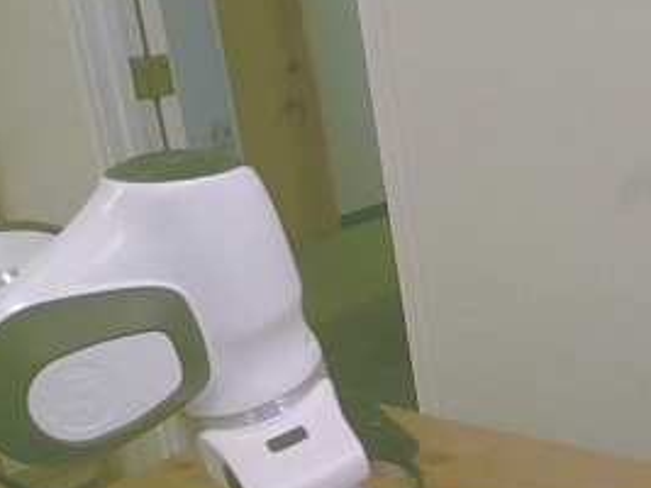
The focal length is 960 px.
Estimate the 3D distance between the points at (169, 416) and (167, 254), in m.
0.079
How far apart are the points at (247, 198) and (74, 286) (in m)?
0.092
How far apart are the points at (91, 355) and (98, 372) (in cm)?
0.9
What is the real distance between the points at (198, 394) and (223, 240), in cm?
7.7
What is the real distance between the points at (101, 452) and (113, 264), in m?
0.089
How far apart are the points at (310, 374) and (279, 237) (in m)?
0.080
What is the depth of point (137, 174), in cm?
46.9
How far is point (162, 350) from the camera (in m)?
0.457
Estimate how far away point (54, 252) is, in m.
0.463
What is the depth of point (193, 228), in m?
0.468
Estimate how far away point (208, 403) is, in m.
0.507
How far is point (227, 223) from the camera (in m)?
0.475
